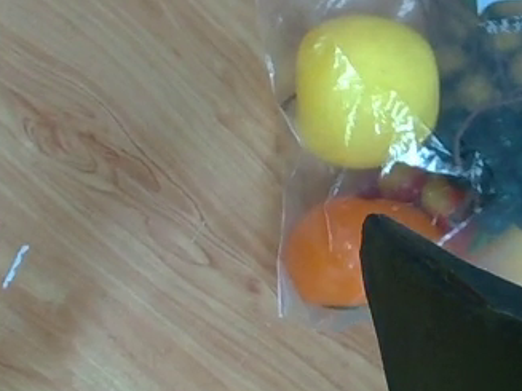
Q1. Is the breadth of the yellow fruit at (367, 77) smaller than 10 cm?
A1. yes

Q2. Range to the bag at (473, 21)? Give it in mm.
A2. 309 mm

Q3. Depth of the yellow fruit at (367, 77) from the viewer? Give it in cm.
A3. 29.7 cm

